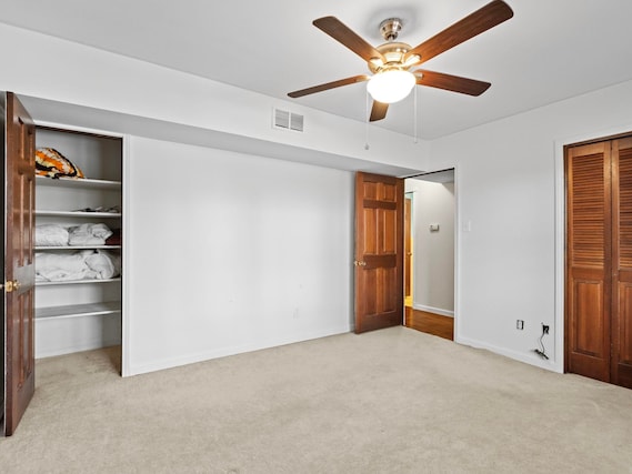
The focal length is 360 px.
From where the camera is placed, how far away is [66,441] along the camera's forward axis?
2.09 meters

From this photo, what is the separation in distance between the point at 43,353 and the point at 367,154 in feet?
12.6

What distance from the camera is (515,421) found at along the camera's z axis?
2.41 m

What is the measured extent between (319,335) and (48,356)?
9.17 ft

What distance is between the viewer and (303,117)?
3.47 m

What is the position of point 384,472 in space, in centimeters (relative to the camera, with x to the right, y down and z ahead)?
(35, 121, 187)

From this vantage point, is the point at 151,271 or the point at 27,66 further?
the point at 151,271

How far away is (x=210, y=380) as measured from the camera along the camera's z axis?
3018 millimetres

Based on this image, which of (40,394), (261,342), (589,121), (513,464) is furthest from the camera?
(261,342)

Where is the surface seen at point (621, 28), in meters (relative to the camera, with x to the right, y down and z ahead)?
(1.85, -1.27, 2.23)

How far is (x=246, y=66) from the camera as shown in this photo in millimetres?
2701

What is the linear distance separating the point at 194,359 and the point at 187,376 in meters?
0.39

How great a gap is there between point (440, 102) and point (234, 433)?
10.5 ft

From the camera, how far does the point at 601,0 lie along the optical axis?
1966mm

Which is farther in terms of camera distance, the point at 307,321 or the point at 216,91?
the point at 307,321

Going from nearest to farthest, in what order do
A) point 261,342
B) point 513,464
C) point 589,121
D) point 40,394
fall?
point 513,464 → point 40,394 → point 589,121 → point 261,342

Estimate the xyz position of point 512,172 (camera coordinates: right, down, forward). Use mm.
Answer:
(2014, -661, 3751)

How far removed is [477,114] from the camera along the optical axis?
372cm

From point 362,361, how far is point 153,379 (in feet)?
6.20

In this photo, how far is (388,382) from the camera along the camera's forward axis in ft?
9.91

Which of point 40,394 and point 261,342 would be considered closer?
point 40,394

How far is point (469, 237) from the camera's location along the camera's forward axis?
4.16 metres

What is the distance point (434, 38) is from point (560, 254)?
2.56 metres
